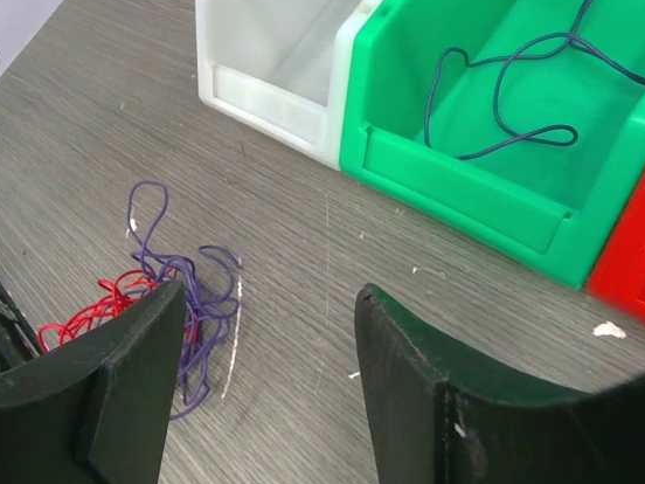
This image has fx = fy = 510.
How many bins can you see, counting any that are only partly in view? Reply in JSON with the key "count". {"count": 3}
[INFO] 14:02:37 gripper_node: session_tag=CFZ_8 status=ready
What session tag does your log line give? The session tag in the log line is CFZ_8.
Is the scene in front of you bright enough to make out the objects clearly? Yes, the scene is evenly lit and the objects are easy to make out.
Given the white bin at (278, 98) and the point at (178, 159), return the one closer to the camera. the white bin at (278, 98)
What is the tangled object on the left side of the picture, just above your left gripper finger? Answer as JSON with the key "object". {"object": "cables"}
